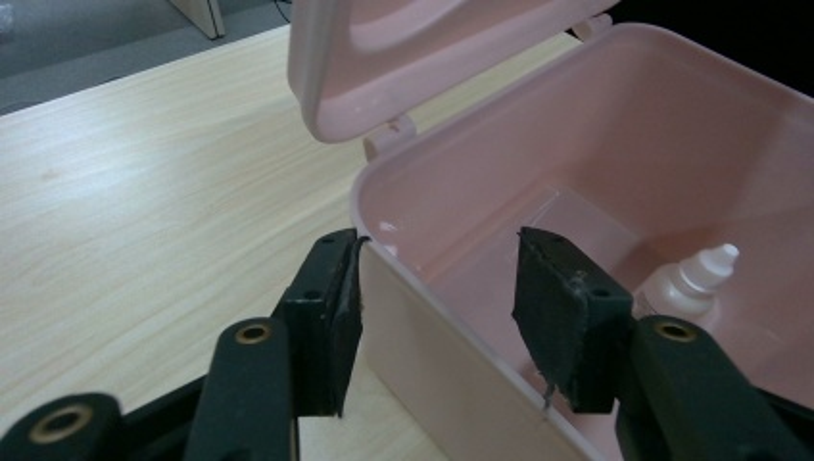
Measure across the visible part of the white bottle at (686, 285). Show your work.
Actual size ≈ 2.9 cm
Edge pixels: (678, 264), (699, 317)
Size in pixels = √((699 - 678)² + (317 - 264)²) = 57 px
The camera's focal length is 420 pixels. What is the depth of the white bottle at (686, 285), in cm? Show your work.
Distance = focal length · actual size / size in pixels = 420 · 2.9 / 57 = 21.4 cm
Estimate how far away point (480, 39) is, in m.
0.168
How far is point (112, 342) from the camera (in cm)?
22.3
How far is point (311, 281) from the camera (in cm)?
7.8
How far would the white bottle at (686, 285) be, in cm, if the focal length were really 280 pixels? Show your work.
Distance = focal length · actual size / size in pixels = 280 · 2.9 / 57 = 14.2 cm
